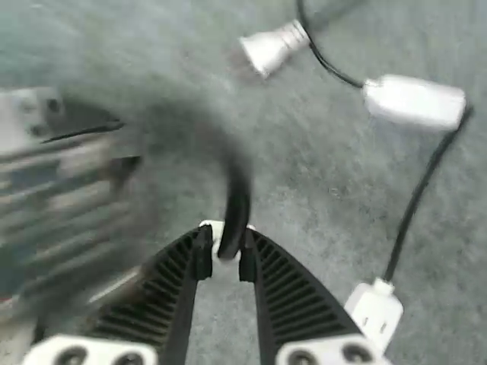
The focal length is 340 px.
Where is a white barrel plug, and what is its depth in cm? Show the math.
Position in the image: (273, 46)
Edges: (248, 61), (302, 28)
Size in pixels = sqrt((302 - 248)^2 + (61 - 28)^2) = 63 px
True size ≈ 4.2 cm
Distance from the camera = focal length * true size / size in pixels = 340 * 4.2 / 63 = 22.7 cm
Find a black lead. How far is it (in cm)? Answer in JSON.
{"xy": [415, 205], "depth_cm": 23.5}
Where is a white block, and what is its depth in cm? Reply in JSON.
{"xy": [415, 100], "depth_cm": 20.4}
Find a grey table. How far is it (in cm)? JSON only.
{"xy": [304, 190], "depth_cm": 23.6}
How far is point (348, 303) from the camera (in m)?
0.236
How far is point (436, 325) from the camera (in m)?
0.240
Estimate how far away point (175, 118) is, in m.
0.234
